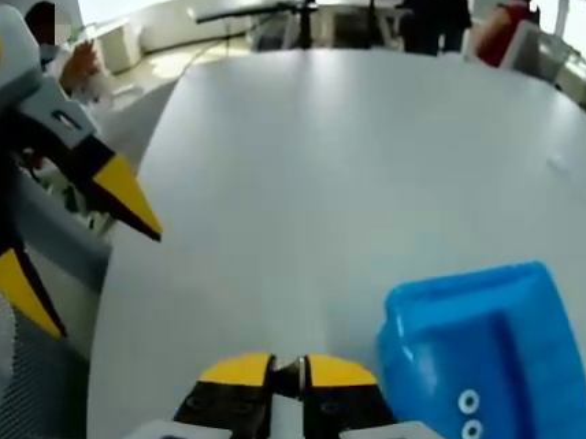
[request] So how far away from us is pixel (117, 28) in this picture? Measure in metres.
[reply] 2.485 metres
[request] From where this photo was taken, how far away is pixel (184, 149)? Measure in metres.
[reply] 0.321 metres
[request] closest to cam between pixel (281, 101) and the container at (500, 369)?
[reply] the container at (500, 369)
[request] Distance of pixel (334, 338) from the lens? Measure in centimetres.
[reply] 17.6 centimetres
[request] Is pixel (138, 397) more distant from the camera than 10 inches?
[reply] nope
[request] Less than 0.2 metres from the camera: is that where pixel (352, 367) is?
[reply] yep
